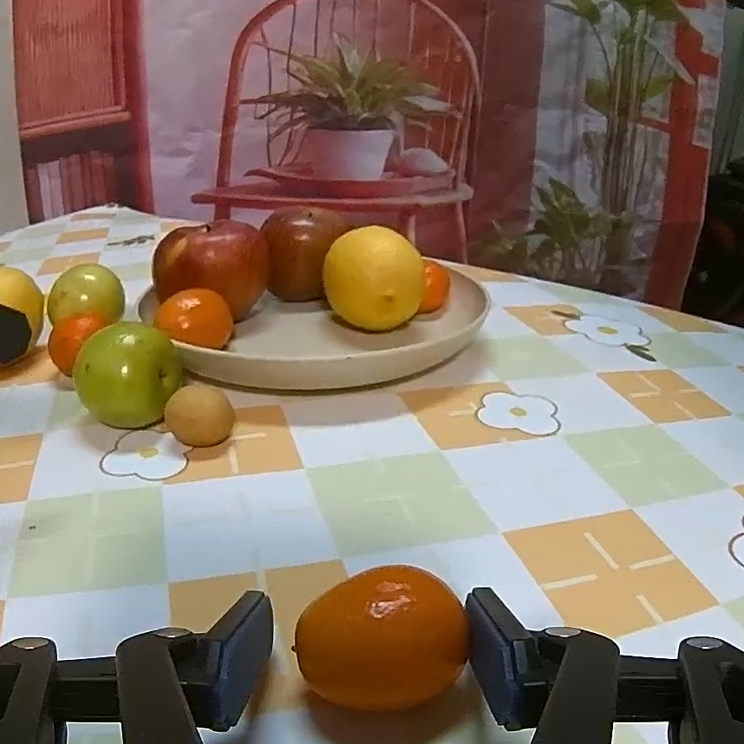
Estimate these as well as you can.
(1) Identify whichever of the lone tangerine located at (x=383, y=639) and the flowered tablecloth located at (x=616, y=565) lies farther from the camera.
Solution: The flowered tablecloth.
(2) 20 mm of clearance, enough for the lone tangerine located at (x=383, y=639)?
Solution: No.
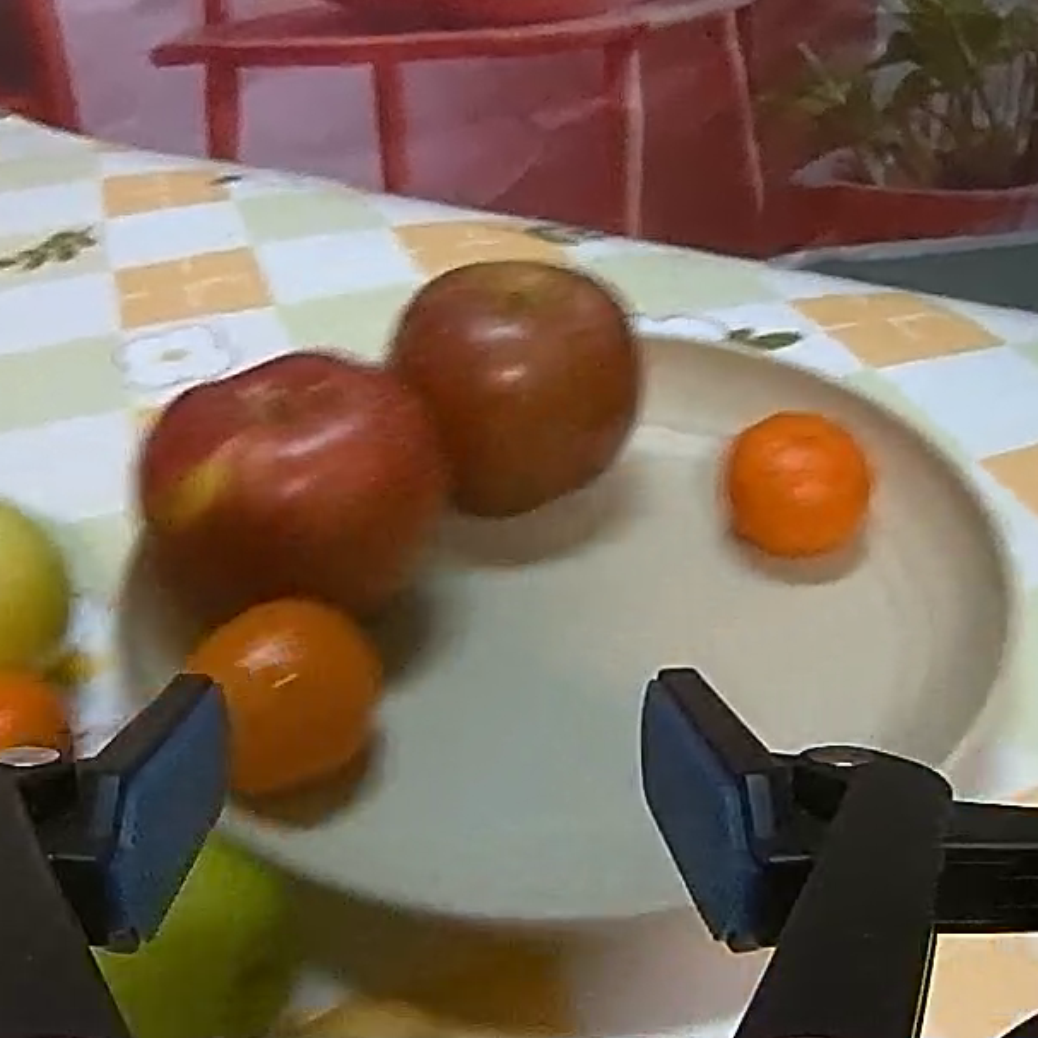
(3) Identify whichever of the small tangerine located at (x=799, y=483) and the green fruit located at (x=206, y=941) lies farther from the camera.
Solution: The small tangerine.
(4) 20 mm of clearance, enough for the small tangerine located at (x=799, y=483)?
Solution: No.
